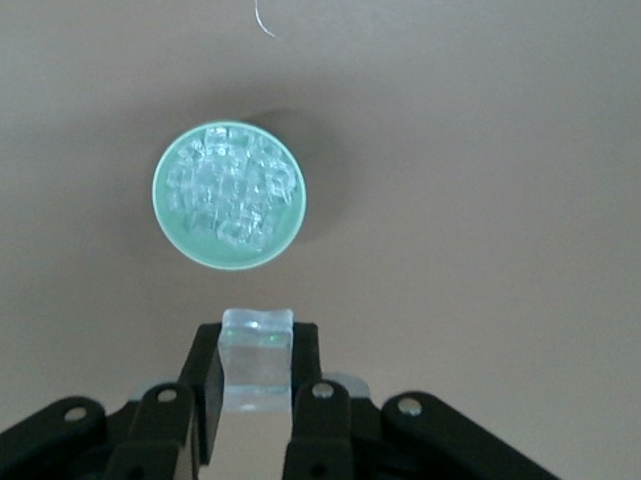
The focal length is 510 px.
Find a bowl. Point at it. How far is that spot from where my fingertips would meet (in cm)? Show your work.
Where the fingertips would meet: pixel (256, 351), depth ≈ 16.4 cm
Bowl: pixel (166, 223), depth ≈ 45.3 cm
Forward = object depth − fingertip depth = 45.3 − 16.4 = 28.9 cm
Right of the fingertips ≈ -9.9 cm
Down from the fingertips ≈ -0.8 cm
Total distance = √(forward² + right² + down²) = √(28.9² + (-9.9)² + (-0.8)²) = 30.6 cm
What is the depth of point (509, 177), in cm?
48.0
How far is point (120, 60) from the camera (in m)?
0.47
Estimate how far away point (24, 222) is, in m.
0.51
